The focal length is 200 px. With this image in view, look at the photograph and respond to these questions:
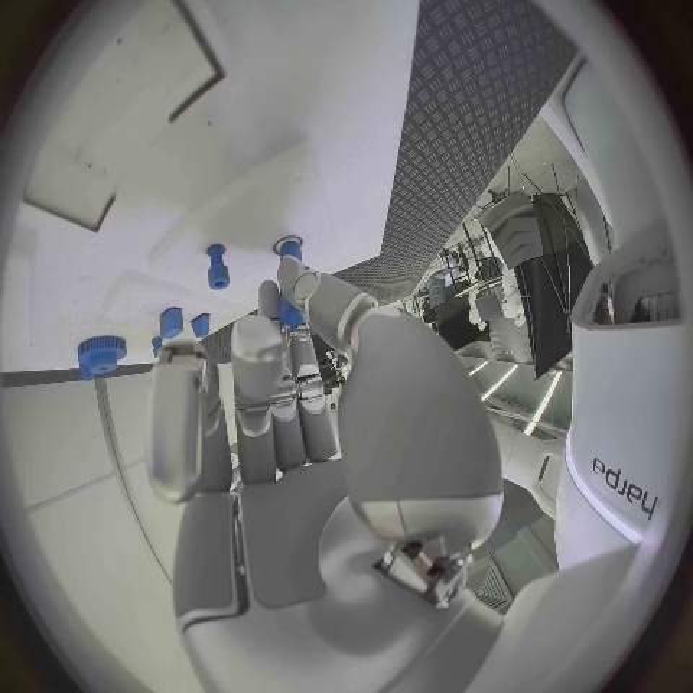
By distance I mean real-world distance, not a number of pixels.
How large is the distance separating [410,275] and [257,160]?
0.356 metres

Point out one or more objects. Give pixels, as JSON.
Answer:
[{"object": "gear", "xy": [98, 351]}]

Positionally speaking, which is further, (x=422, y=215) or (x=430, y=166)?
(x=422, y=215)

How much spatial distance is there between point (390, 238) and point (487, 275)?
8.919 ft

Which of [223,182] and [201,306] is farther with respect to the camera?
[201,306]

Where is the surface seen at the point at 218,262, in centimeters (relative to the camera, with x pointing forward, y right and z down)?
(10.1, -7.3, -4.1)

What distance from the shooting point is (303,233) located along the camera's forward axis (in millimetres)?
131

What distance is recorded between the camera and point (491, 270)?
2.013 m

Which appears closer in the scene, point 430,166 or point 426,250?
point 430,166

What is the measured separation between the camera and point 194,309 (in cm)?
15.7

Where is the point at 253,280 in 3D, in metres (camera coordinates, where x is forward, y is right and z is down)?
(0.162, -0.078, -0.047)

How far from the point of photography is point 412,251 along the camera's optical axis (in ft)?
0.838

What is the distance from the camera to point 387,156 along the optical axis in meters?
0.092

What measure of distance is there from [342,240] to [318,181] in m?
0.072

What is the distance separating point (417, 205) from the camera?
15.7 cm

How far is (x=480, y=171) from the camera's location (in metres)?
0.113

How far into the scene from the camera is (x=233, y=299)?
0.594 ft

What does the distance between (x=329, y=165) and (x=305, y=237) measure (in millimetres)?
55
